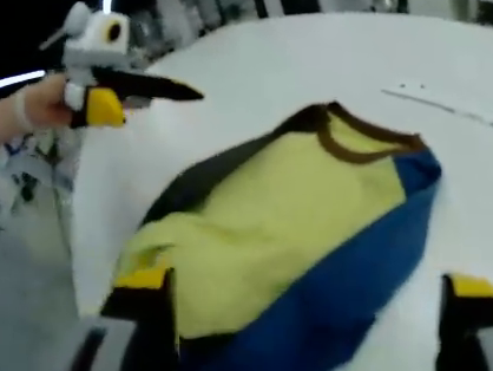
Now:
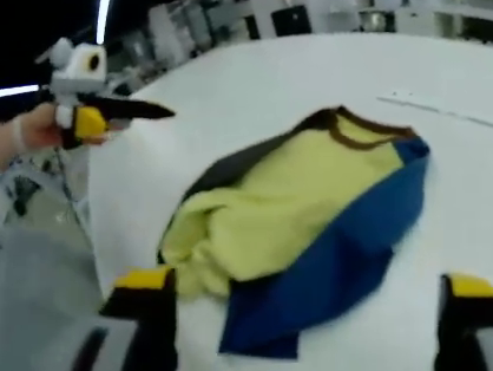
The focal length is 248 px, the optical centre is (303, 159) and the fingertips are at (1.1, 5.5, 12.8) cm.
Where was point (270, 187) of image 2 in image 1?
[240, 211]
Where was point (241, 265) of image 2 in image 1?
[193, 318]
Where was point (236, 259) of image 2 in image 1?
[187, 310]
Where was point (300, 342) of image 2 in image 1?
out of view
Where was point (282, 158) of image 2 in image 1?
[257, 171]
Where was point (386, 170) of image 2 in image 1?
[383, 198]
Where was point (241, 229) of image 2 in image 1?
[198, 270]
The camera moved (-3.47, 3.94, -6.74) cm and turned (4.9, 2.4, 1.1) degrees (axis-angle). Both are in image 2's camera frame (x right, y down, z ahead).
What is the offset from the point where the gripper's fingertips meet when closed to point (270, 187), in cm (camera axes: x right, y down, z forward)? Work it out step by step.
Match in image 1: (240, 211)
Lens distortion: small
Without the rotation = (240, 211) rotated by (-4.9, -2.4, -1.1) degrees = (229, 236)
Disparity in y = 236 - 187 = 49 px
Pixels from centre = 236 - 159 = 77 px
Depth = (focal length × move down - pixels from centre × move ahead) / disparity = (248 × 3.94 - 77 × (-6.74)) / 49 = (977.12 - (-518.98)) / 49 = 1496.1 / 49 = 30.5 cm
Right of the camera = (x - centre x) × depth / focal length = (270 - 303) × 30.5 / 248 = -4.1 cm
Down from the camera = (y - centre y) × depth / focal length = (187 - 159) × 30.5 / 248 = 3.4 cm
From the fingertips = (right, down, depth) - fingertips = (-4.1, 3.4, 30.5) - (1.1, 5.5, 12.8) = (-5.2, -2.1, 17.7) cm
Would closing now pinch that exact spot? no
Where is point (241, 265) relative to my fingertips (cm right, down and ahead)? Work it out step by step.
Match in image 1: (193, 318)
Lens distortion: too large to triangulate
Depth ≈ 18.5 cm
Right of the camera ≈ -5.1 cm
Down from the camera ≈ 8.6 cm
From the fingertips = (right, down, depth) - fingertips = (-5.1, 8.6, 18.5) - (1.1, 5.5, 12.8) = (-6.2, 3.1, 5.7) cm
Would closing now pinch that exact spot? no
